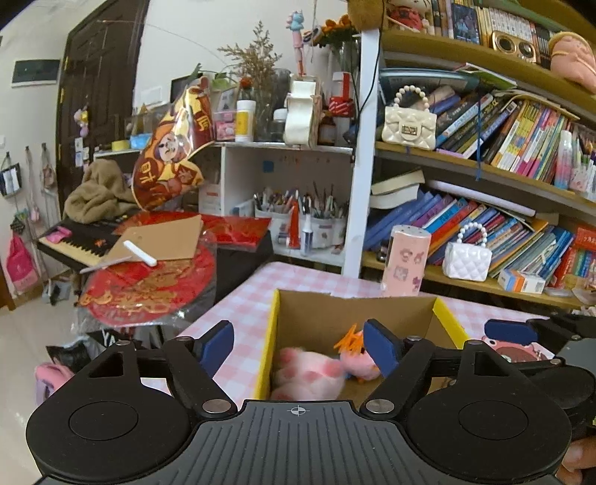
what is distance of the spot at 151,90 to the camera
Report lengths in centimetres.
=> Relative to the camera, the spot at 151,90 sits at a depth of 102.1 cm.
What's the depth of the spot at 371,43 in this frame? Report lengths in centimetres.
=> In this image, the depth of the spot at 371,43 is roughly 47.1 cm.
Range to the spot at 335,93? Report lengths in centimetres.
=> Measured from the camera, the spot at 335,93 is 66.4 cm away.
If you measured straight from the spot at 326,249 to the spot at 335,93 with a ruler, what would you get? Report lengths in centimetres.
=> The spot at 326,249 and the spot at 335,93 sit about 45.4 cm from each other.
